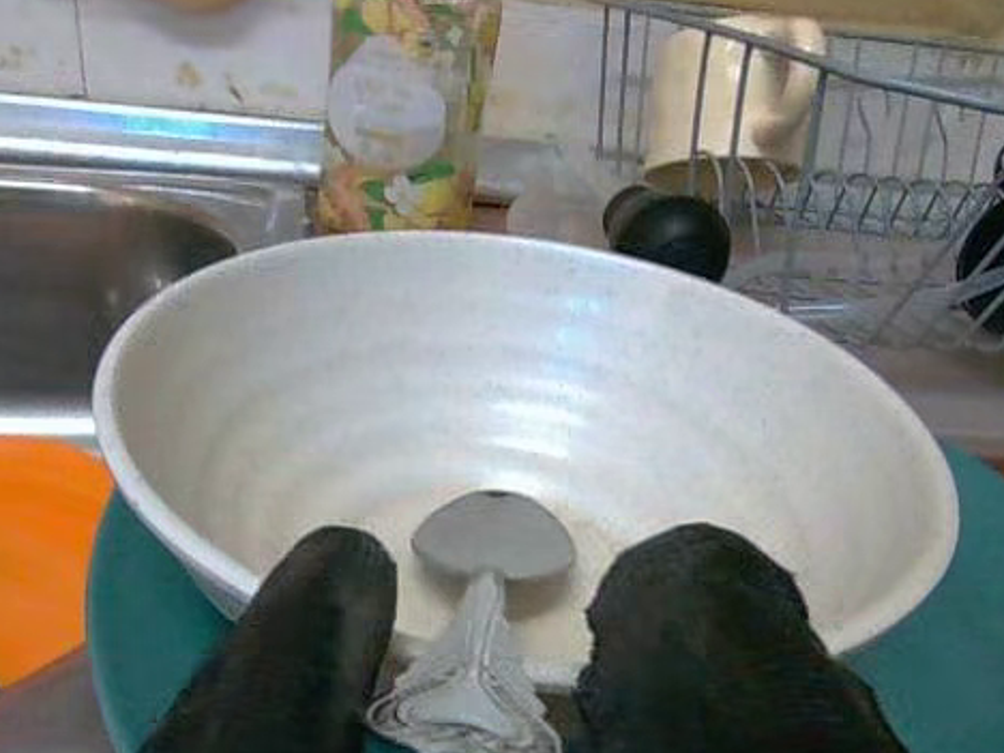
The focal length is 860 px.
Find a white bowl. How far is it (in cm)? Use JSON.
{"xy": [357, 380], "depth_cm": 22.9}
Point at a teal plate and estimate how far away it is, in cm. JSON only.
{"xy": [1000, 633], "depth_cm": 20.3}
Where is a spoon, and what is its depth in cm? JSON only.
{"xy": [466, 709], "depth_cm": 9.8}
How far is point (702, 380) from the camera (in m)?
0.223
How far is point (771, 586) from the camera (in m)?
0.085
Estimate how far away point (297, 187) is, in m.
0.503
